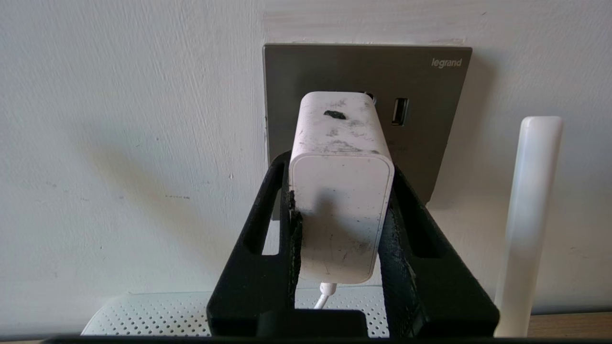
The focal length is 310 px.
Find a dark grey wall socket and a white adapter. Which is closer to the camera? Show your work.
Dark grey wall socket: at (411, 77), depth ≈ 13.6 cm
White adapter: at (341, 165), depth ≈ 8.8 cm
Depths: 8.8 < 13.6
Answer: white adapter
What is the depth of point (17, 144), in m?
0.148
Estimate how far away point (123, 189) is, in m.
0.163
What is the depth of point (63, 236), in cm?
17.5
